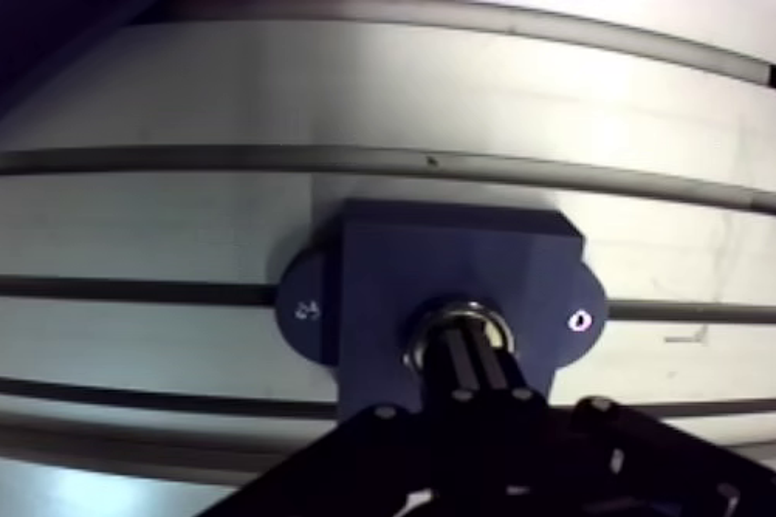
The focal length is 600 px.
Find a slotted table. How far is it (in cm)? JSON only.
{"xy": [93, 202], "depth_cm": 19.3}
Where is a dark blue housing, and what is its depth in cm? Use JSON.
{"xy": [372, 279], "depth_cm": 17.9}
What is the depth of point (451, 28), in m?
0.170
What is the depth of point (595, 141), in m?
0.185
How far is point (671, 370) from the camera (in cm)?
22.7
